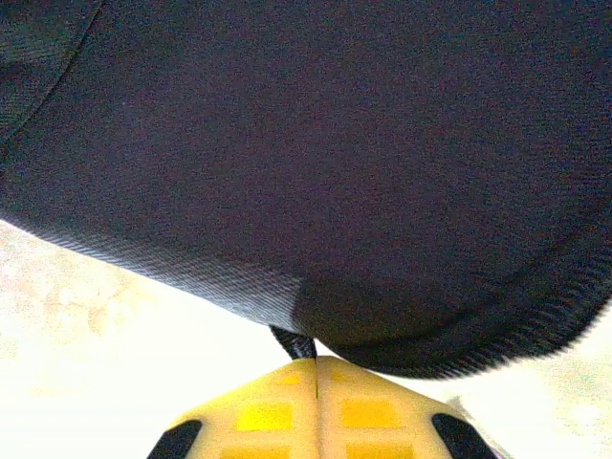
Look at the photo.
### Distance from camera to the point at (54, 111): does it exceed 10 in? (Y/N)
N

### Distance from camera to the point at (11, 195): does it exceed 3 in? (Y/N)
Y

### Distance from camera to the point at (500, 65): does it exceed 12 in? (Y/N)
N

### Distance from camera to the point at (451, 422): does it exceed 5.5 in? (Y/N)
N

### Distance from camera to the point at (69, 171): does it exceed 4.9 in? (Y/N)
Y

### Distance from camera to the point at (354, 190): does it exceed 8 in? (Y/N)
N

